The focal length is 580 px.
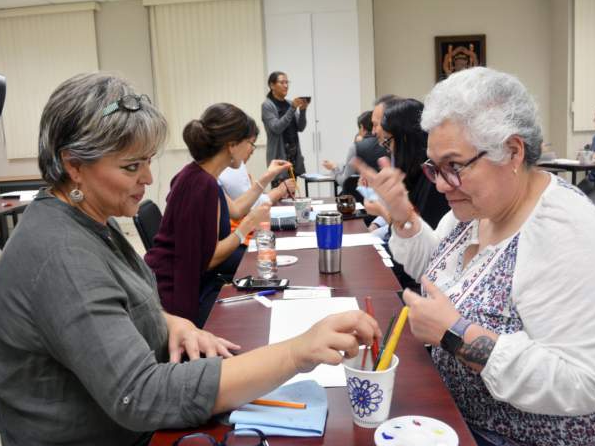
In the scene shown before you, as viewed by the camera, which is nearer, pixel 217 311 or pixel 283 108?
pixel 217 311

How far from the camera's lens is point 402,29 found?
713 cm

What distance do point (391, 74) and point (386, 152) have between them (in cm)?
361

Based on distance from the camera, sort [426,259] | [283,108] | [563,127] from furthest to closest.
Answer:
[563,127] → [283,108] → [426,259]

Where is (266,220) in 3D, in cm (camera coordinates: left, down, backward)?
(15, -1, -284)

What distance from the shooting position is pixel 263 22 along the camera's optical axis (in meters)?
6.65

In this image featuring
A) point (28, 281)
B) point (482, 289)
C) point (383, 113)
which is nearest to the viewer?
point (28, 281)

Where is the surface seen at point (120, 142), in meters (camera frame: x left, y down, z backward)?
(0.35, -0.16, -1.14)

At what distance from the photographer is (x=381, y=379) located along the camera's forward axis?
93cm

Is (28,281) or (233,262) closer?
(28,281)

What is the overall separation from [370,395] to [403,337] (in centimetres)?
43

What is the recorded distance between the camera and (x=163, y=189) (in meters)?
7.23

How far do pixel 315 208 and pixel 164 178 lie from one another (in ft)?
13.3

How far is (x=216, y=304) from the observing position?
64.6 inches

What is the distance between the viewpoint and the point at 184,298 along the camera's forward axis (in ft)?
7.32

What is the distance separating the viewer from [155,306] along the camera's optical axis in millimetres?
1267

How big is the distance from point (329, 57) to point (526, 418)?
5.94m

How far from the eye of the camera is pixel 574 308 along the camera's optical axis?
1037mm

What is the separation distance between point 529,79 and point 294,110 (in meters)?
3.37

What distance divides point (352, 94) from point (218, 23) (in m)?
1.76

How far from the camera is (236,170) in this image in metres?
3.70

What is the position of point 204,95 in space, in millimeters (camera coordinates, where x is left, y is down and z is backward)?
(1115, -1529, -6917)

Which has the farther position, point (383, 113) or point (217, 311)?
point (383, 113)
